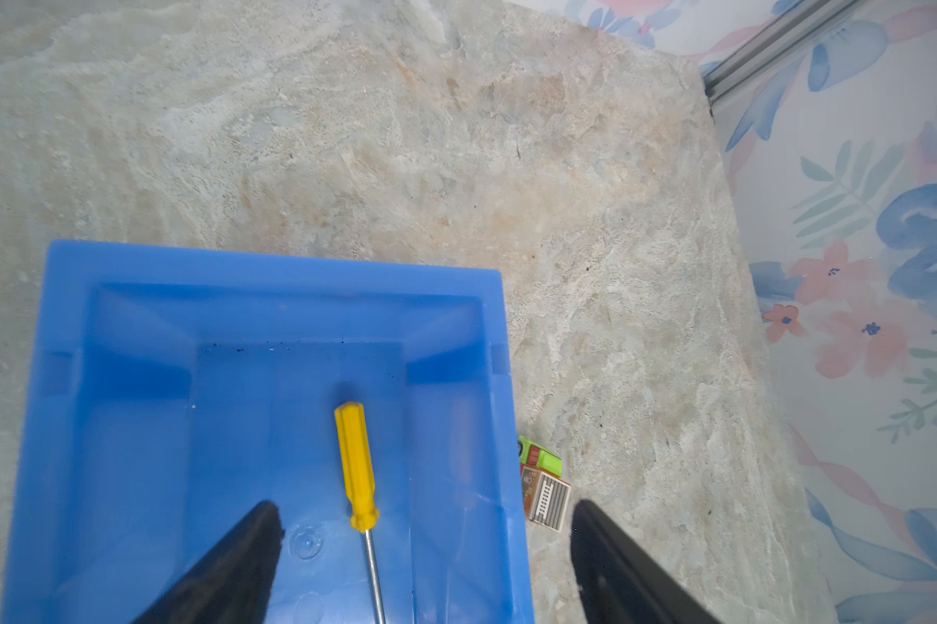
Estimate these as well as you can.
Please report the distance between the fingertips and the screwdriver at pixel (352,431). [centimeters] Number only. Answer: 12.1
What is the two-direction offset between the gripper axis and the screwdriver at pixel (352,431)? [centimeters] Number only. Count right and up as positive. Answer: -4.2, -6.1
